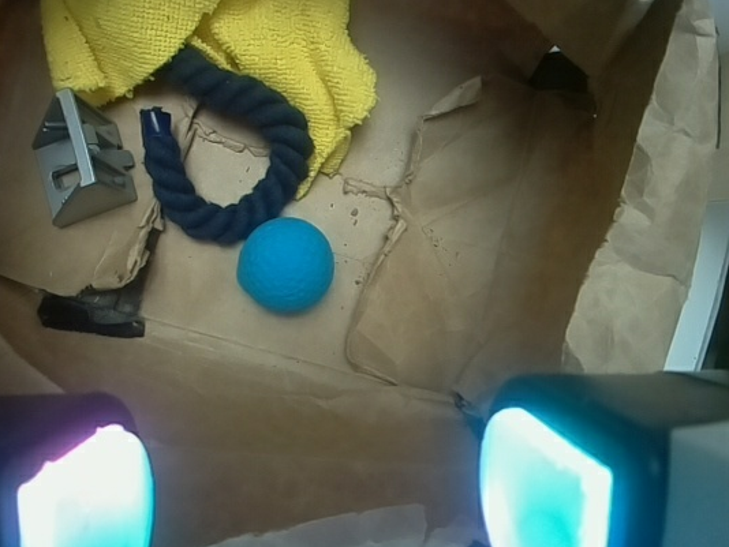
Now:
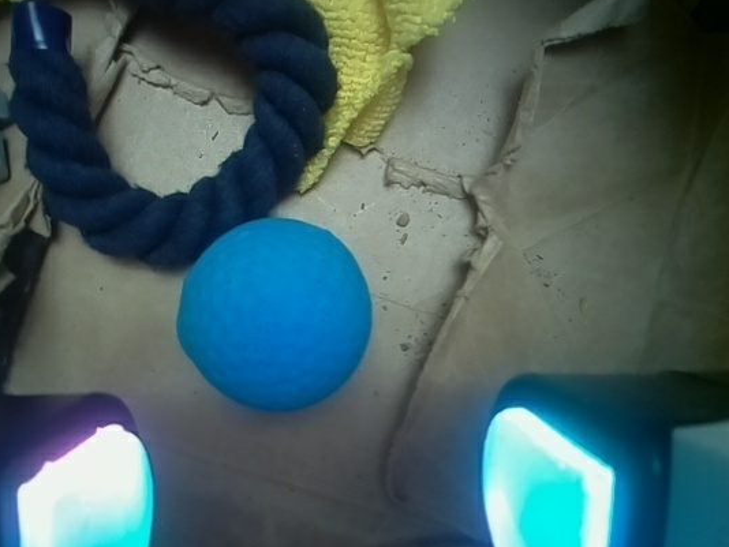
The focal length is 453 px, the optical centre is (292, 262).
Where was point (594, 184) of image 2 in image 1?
[461, 188]
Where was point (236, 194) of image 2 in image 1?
[263, 204]
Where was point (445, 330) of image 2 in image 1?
[377, 272]
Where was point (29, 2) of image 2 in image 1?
[151, 111]
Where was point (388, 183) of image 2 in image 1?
[345, 192]
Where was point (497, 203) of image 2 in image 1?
[404, 202]
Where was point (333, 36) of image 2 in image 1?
[310, 118]
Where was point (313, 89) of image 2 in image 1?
[300, 151]
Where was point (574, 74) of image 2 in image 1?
[447, 127]
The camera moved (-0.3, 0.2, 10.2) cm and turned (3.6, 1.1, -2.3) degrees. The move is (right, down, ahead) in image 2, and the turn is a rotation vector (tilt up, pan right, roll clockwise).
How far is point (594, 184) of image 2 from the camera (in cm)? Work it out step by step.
In image 1: (461, 188)
Lens distortion: too large to triangulate
Estimated depth ≈ 12.0 cm
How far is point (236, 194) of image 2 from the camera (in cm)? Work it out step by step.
In image 1: (263, 204)
Lens distortion: small
Corrected for the turn = (263, 204) rotated by (-3.6, -1.1, 2.3) degrees = (256, 231)
Disparity in y = 231 - 194 = 37 px
Pixels from centre = 231 - 262 = -31 px
Depth = (focal length × move down - pixels from centre × move ahead) / disparity = (453 × 0.2 - (-31) × 10.2) / 37 = (90.6 - (-316.2)) / 37 = 406.8 / 37 = 11.0 cm
